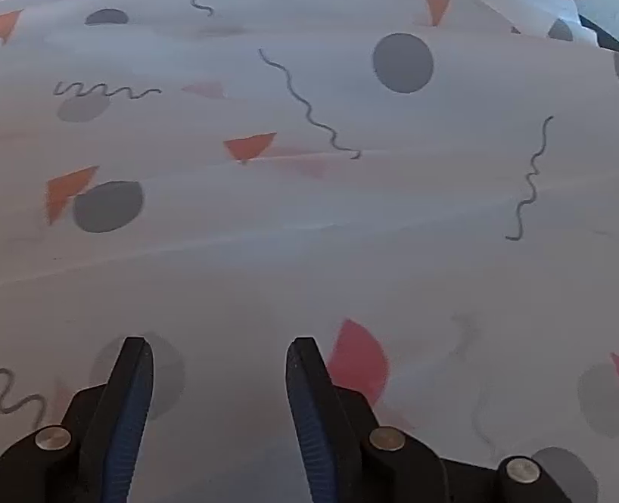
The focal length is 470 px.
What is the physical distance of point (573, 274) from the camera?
174mm

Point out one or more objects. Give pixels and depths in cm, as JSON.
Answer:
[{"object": "patterned tablecloth", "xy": [305, 168], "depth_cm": 20.0}]

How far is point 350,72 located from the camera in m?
0.225

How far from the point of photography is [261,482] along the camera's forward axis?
11.7cm

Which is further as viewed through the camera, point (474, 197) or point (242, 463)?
point (474, 197)

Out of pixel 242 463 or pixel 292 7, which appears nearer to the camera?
pixel 242 463

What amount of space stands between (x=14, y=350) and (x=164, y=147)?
0.115 metres

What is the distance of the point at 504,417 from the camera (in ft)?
0.443

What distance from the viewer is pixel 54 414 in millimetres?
122

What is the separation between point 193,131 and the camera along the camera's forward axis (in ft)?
0.701

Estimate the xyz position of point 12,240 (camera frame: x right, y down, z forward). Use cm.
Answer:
(-12.0, -0.3, 16.2)

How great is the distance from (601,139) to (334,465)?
0.747ft

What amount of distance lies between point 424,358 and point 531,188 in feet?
0.352

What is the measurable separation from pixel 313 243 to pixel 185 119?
3.93 inches

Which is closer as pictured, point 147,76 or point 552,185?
point 552,185

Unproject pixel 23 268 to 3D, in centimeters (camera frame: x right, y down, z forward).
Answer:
(-10.9, 0.8, 15.4)

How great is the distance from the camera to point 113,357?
13.8 centimetres

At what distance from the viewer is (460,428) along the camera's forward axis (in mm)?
132
